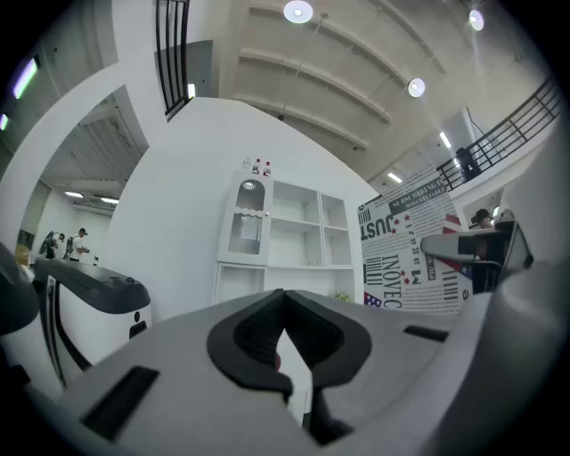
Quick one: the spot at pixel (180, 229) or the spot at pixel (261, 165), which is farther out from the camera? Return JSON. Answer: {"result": "spot at pixel (261, 165)"}
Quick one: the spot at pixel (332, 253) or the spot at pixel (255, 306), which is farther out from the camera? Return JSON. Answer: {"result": "spot at pixel (332, 253)"}
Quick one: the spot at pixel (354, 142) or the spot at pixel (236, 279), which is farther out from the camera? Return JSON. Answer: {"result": "spot at pixel (354, 142)"}
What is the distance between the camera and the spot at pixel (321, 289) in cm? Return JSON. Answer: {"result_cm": 109.7}
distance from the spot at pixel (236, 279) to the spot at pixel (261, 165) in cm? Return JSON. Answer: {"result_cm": 96.9}
